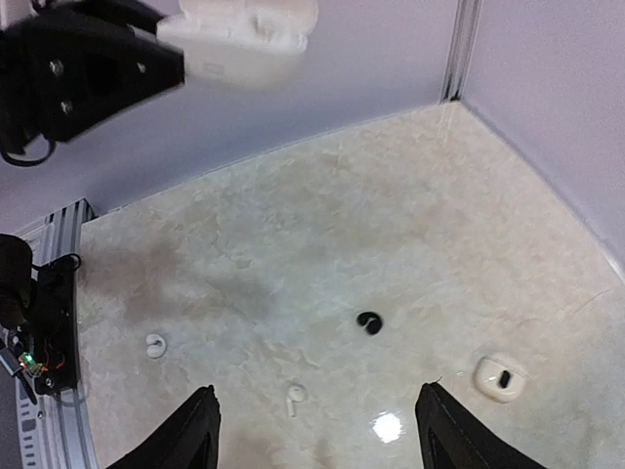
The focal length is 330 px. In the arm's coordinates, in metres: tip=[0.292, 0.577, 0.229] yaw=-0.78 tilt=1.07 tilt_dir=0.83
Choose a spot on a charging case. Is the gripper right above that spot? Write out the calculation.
Charging case: at (248, 44)
Going straight down, the gripper lands at: (336, 433)
Offset right in the picture ~ -0.019 m
Offset up in the picture ~ 0.113 m
Picture right, in the arm's axes = (cos(yaw), sin(yaw)) = (cos(-0.78), sin(-0.78)) = (0.711, -0.703)
Picture up, in the arm's axes = (-sin(yaw), cos(yaw)) = (0.703, 0.711)
Move = offset right * picture right + offset up * picture up = -0.019 * (0.711, -0.703) + 0.113 * (0.703, 0.711) = (0.066, 0.094) m
Goal = tip + move = (0.292, 0.577) + (0.066, 0.094) = (0.358, 0.671) m
Length of the move = sqrt(0.066**2 + 0.094**2) = 0.115 m
Lined up (within 0.02 m)? 0.115 >= 0.02, so no
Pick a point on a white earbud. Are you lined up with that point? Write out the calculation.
White earbud: at (157, 346)
Going straight down, the gripper lands at: (336, 433)
Offset right in the picture ~ -0.191 m
Offset up in the picture ~ 0.085 m
Picture right, in the arm's axes = (cos(yaw), sin(yaw)) = (cos(-0.78), sin(-0.78)) = (0.711, -0.703)
Picture up, in the arm's axes = (-sin(yaw), cos(yaw)) = (0.703, 0.711)
Move = offset right * picture right + offset up * picture up = -0.191 * (0.711, -0.703) + 0.085 * (0.703, 0.711) = (-0.076, 0.195) m
Goal = tip + move = (0.292, 0.577) + (-0.076, 0.195) = (0.216, 0.772) m
Length of the move = sqrt((-0.076)**2 + 0.195**2) = 0.209 m
Lined up (within 0.02 m)? 0.209 >= 0.02, so no
